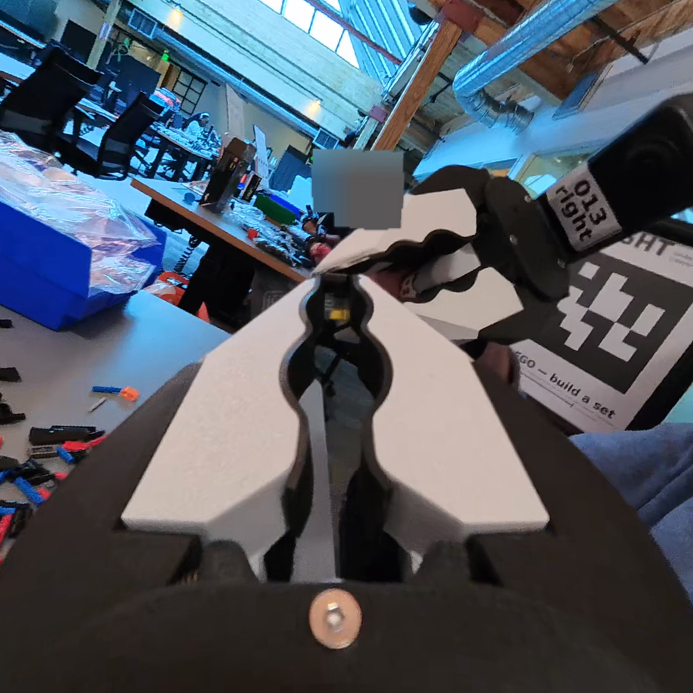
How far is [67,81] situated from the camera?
6.342ft

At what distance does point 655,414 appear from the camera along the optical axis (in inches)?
20.70

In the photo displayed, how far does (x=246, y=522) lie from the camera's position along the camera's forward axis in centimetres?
6.8

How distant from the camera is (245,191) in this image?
2890mm

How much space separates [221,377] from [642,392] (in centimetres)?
59.7

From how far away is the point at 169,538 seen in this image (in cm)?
6.3

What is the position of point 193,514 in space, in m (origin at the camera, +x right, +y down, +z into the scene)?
(-0.023, 0.025, 0.065)

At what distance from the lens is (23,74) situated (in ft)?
8.006

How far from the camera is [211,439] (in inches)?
3.02

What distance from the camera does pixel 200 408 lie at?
0.271ft

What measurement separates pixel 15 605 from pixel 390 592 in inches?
1.87

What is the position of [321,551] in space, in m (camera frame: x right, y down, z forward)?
(-0.023, 0.174, 0.375)

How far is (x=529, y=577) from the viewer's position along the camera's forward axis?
5.9cm

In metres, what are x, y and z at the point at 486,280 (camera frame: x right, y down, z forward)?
(0.063, -0.031, 0.195)

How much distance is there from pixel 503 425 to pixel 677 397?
564 millimetres
